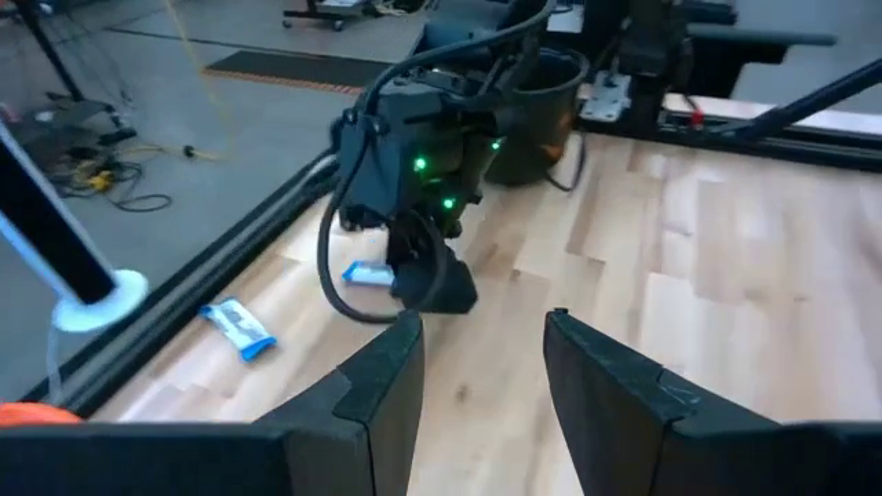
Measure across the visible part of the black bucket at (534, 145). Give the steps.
Actual size: about 18.0 cm
Edges: (516, 185), (564, 50)
Apparent size = sqrt((564 - 516)^2 + (185 - 50)^2) = 143 px
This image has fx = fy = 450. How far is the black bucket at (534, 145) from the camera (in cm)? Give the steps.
Distance = focal length * actual size / apparent size = 450 * 18.0 / 143 = 56.6 cm
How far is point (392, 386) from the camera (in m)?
0.07
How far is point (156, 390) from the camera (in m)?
0.38
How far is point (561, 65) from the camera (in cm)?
55.9
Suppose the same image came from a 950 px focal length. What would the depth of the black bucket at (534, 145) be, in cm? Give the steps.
Distance = focal length * actual size / apparent size = 950 * 18.0 / 143 = 119.6 cm
